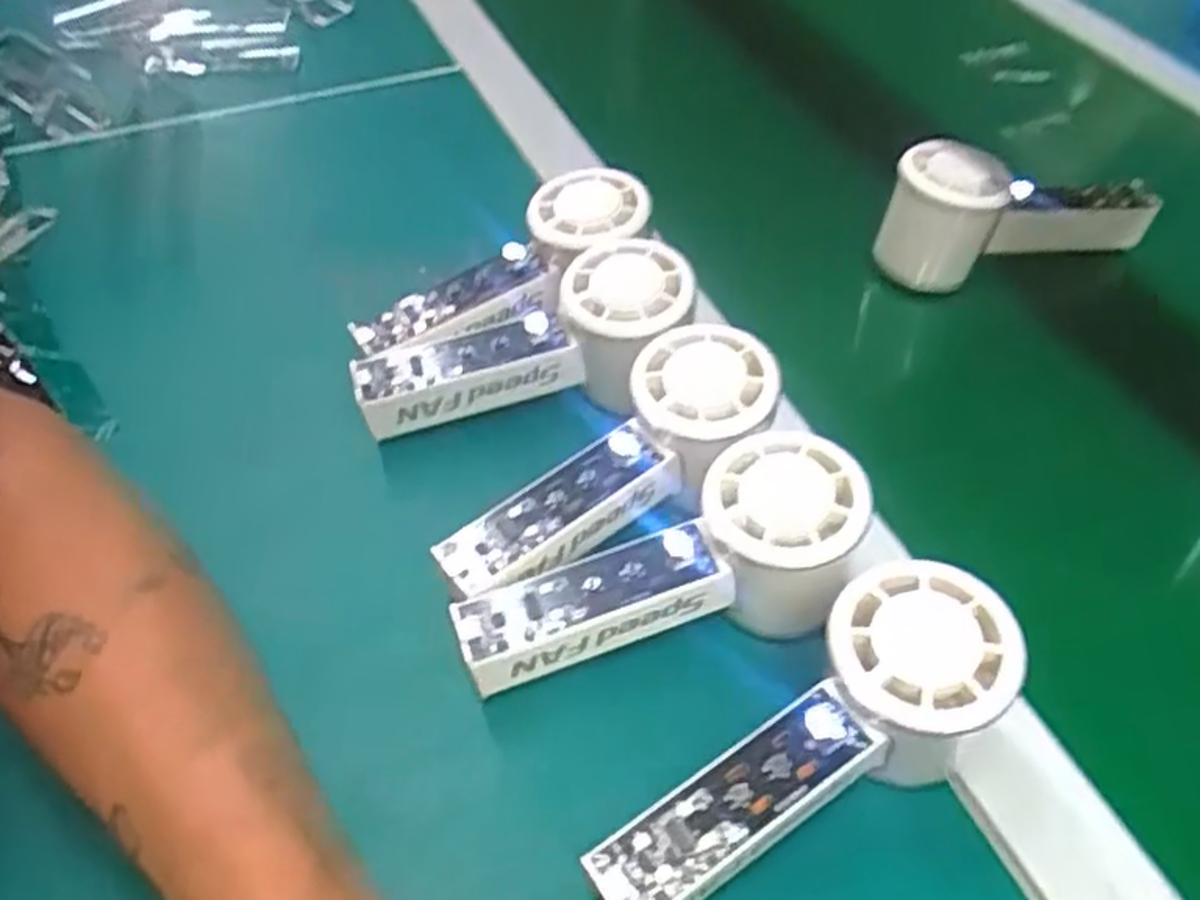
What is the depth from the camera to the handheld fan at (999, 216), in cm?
52.8
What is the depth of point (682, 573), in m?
0.322
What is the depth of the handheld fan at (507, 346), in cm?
41.4
